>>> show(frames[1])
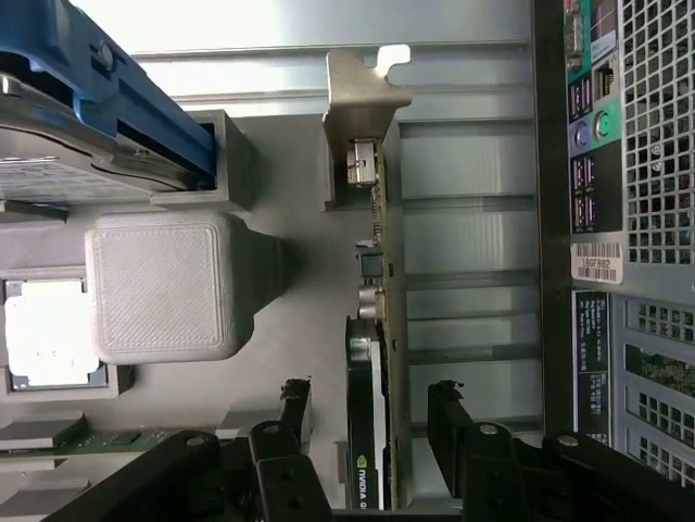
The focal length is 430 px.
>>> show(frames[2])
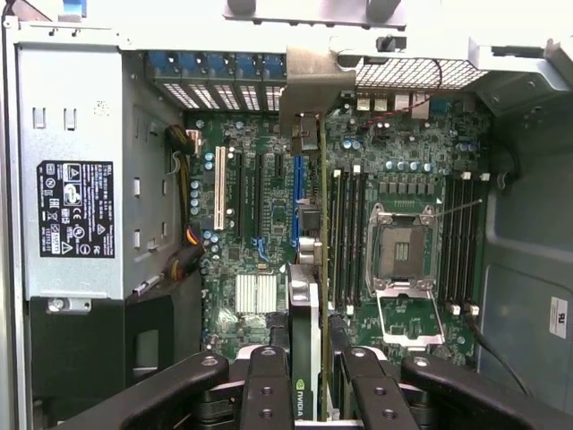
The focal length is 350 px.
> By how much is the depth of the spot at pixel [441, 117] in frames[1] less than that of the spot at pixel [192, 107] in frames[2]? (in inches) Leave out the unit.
5.2
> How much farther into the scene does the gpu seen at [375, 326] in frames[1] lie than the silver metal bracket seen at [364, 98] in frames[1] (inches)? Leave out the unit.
2.0
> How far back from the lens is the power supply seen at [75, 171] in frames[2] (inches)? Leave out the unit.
9.1
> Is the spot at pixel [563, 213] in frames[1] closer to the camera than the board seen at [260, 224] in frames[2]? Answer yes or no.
yes
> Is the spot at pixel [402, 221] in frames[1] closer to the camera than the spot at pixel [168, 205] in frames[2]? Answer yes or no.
yes
